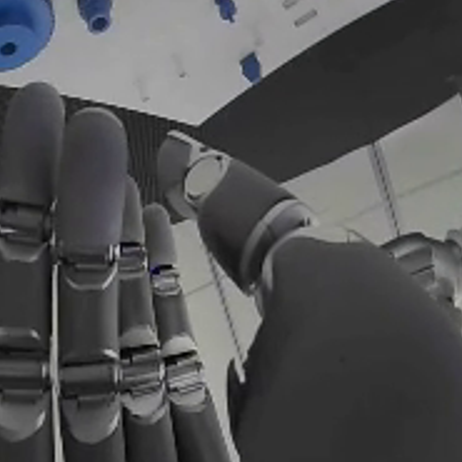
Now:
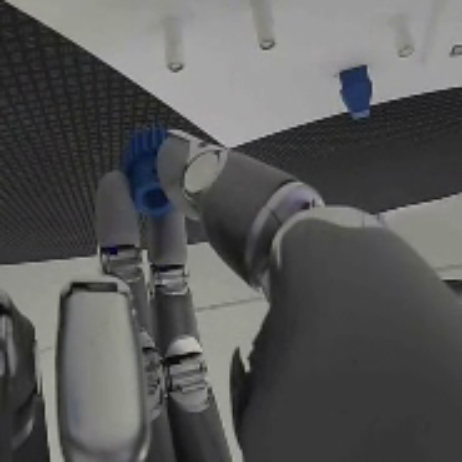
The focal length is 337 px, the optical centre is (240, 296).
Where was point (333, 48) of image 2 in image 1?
[227, 53]
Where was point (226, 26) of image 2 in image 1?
[163, 69]
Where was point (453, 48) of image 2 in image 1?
[299, 21]
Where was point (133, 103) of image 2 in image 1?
[129, 118]
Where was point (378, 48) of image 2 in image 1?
[254, 41]
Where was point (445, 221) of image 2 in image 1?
[437, 134]
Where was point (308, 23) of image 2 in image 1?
[205, 50]
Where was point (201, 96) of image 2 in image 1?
[165, 103]
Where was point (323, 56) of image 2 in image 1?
[224, 58]
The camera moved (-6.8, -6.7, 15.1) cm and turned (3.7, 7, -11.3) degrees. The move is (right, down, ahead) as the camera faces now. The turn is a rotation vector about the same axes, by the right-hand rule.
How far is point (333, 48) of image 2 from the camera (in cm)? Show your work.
Match in image 1: (227, 53)
Lens distortion: too large to triangulate
Depth by eye: about 17.2 cm
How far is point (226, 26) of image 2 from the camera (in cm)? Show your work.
Match in image 1: (163, 69)
Lens distortion: too large to triangulate
Depth by eye: about 14.2 cm
